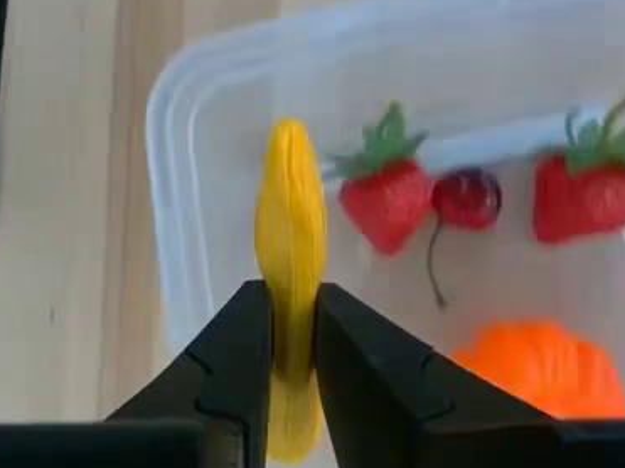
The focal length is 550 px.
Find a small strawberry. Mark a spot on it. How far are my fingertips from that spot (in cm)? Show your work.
Where the fingertips would meet: at (305, 306), depth ≈ 10.9 cm
Small strawberry: at (383, 196), depth ≈ 18.6 cm
Ahead = object depth - fingertip depth = 18.6 - 10.9 = 7.7 cm
Right of the fingertips ≈ 3.4 cm
Down from the fingertips ≈ -2.4 cm
Distance = √(ahead² + right² + down²) = √(7.7² + 3.4² + (-2.4)²) = 8.8 cm
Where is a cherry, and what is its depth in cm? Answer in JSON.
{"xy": [465, 196], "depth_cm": 18.6}
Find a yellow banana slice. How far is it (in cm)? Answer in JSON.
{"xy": [290, 221], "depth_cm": 10.6}
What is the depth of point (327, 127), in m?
0.222
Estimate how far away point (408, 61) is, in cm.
21.4
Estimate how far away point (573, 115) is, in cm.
19.5
